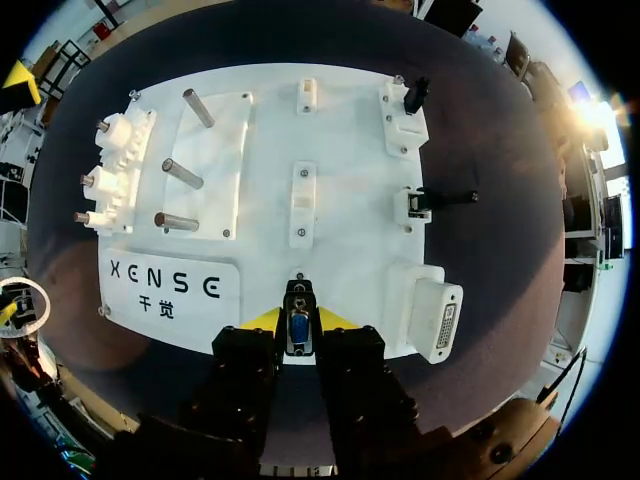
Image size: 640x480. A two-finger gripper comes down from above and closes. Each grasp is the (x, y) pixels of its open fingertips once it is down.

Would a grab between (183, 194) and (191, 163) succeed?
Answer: Yes

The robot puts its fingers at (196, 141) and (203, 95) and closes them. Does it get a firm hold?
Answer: Yes

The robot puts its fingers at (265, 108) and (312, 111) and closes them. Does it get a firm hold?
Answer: No

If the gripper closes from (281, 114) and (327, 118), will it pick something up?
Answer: No

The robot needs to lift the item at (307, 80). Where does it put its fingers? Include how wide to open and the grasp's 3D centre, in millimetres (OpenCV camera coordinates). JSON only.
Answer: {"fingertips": [[270, 95], [342, 97]], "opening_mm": 58, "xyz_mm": [-1, -112, 145]}

